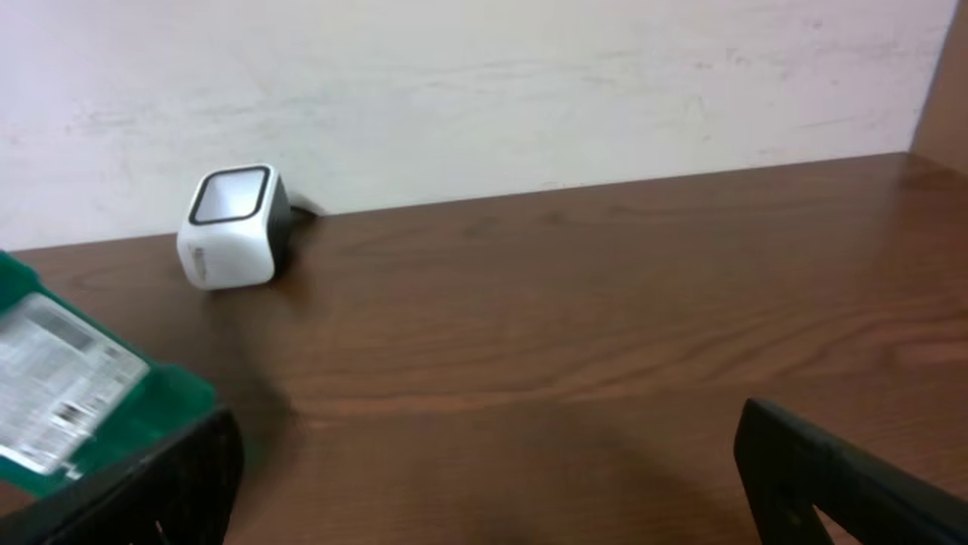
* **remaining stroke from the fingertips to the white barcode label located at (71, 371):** 9.3 cm
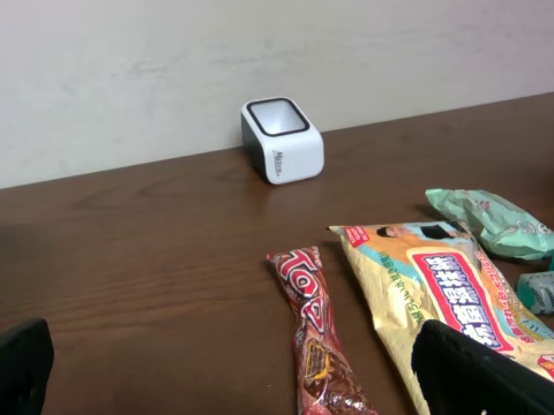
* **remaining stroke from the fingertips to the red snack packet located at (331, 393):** 8.9 cm
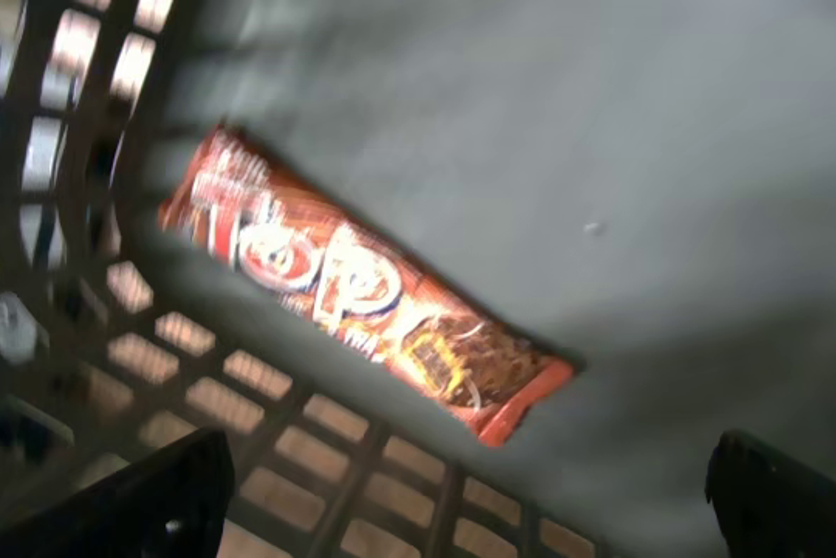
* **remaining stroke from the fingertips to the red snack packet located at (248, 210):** 12.0 cm
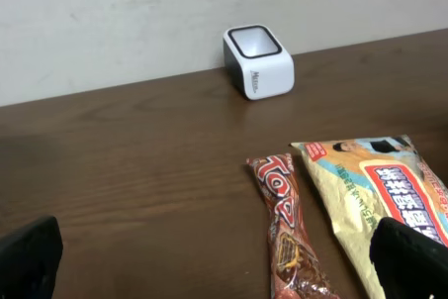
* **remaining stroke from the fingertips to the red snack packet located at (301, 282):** 8.7 cm
